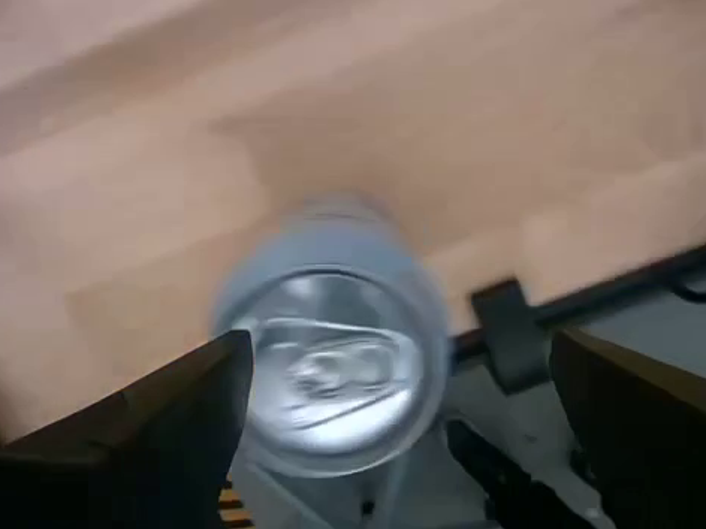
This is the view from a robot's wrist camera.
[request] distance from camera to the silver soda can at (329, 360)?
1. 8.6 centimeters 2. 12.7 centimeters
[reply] 2.
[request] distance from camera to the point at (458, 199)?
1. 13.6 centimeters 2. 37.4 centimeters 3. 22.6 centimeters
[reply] 3.
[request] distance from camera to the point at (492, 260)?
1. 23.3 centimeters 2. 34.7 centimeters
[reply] 1.
